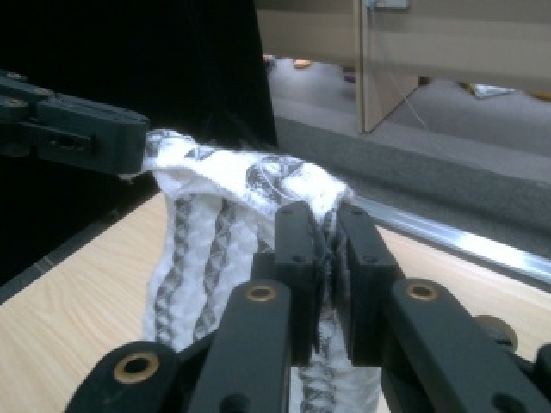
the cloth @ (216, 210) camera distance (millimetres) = 146
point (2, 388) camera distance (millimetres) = 435
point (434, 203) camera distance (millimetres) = 1383
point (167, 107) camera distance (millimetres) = 1439
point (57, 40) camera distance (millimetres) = 1085
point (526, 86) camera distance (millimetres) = 1283
